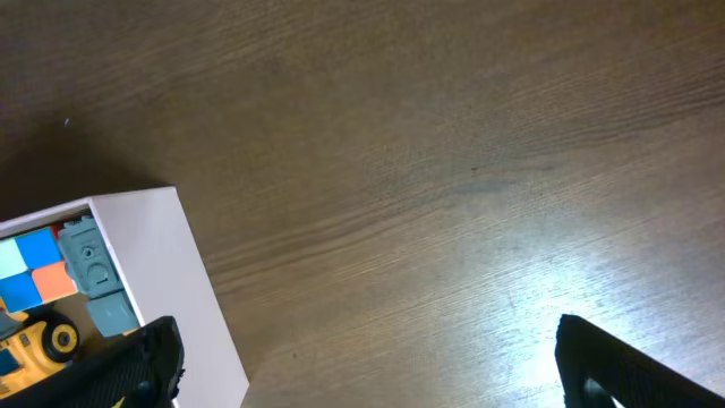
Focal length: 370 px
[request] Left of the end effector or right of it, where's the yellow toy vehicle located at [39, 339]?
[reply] left
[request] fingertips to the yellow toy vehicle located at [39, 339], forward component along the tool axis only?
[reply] 0.134 m
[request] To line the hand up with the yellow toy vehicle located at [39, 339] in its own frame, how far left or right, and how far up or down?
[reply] left: 0.243 m, then down: 0.137 m
